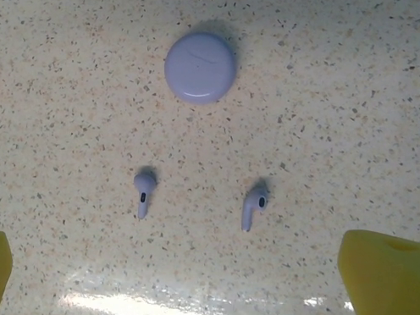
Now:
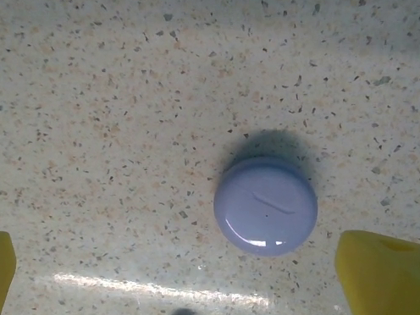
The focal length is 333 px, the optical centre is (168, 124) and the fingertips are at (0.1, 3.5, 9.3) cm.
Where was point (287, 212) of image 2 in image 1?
[212, 62]
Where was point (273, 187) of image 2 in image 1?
[201, 46]
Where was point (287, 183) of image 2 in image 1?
[213, 44]
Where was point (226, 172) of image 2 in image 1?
[173, 45]
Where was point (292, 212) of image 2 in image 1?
[216, 63]
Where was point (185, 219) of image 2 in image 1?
[148, 92]
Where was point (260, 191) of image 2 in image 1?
[193, 50]
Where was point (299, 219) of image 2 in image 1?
[220, 68]
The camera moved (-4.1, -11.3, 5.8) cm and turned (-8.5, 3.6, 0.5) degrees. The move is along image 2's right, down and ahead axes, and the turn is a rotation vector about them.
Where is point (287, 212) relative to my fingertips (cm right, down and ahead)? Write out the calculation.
Same point in image 1: (212, 62)
Lens distortion: small
With the camera's turn undone = (212, 62) rotated by (8.5, -3.6, -0.5) degrees = (191, 9)
Parallax in y = 9 − 212 = -203 px
Pixels from centre = 9 − 124 = -115 px
Depth = (focal length × move down − pixels from centre × move ahead) / parallax = (333 × (-11.3) − (-115) × 5.8) / (-203) = (-3762.9 − (-667)) / (-203) = -3095.9 / (-203) = 15.3 cm
Right of the camera = (x − centre x) × depth / focal length = (287 − 168) × 15.3 / 333 = 5.5 cm
Down from the camera = (y − centre y) × depth / focal length = (212 − 124) × 15.3 / 333 = 4.0 cm
Offset = (right, down, depth) − fingertips = (5.5, 4.0, 15.3) − (0.1, 3.5, 9.3) = (5.4, 0.5, 6.0) cm
Between the fingers? no
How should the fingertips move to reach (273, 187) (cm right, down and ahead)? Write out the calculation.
Same point in image 1: (201, 46)
Lens distortion: small
With the camera's turn undone = (201, 46) rotated by (8.5, -3.6, -0.5) degrees = (180, -8)
Parallax in y = -8 − 187 = -195 px
Pixels from centre = -8 − 124 = -132 px
Depth = (focal length × move down − pixels from centre × move ahead) / parallax = (333 × (-11.3) − (-132) × 5.8) / (-195) = (-3762.9 − (-765.6)) / (-195) = -2997.3 / (-195) = 15.4 cm
Right of the camera = (x − centre x) × depth / focal length = (273 − 168) × 15.4 / 333 = 4.9 cm
Down from the camera = (y − centre y) × depth / focal length = (187 − 124) × 15.4 / 333 = 2.9 cm
Offset = (right, down, depth) − fingertips = (4.9, 2.9, 15.4) − (0.1, 3.5, 9.3) = (4.8, -0.6, 6.1) cm
Between the fingers? no
